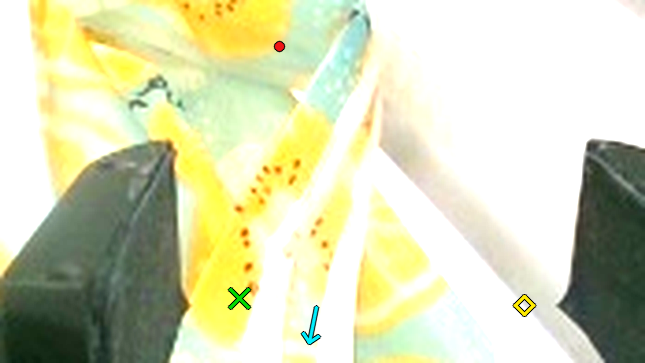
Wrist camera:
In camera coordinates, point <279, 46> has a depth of 7.3 in.
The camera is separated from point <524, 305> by 7.0 in.
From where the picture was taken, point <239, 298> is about 5.8 in away.
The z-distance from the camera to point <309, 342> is 5.9 in.
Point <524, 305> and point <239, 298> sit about 2.7 in from each other.
